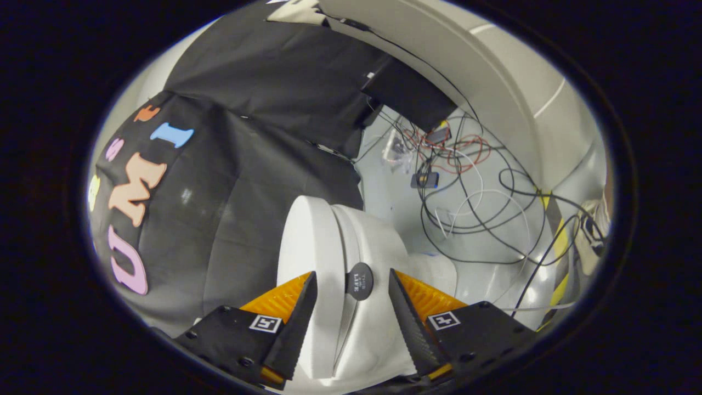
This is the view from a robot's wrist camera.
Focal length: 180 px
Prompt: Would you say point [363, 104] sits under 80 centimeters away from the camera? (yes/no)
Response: No

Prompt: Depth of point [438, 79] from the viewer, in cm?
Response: It's 36.9 centimeters away.

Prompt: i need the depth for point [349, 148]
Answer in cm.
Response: I'd say 122.8 centimeters.

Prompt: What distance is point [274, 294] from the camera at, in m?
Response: That's 0.097 meters.

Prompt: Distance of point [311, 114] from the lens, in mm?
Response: Its depth is about 1000 millimeters.

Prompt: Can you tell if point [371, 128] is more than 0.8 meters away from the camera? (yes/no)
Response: Yes

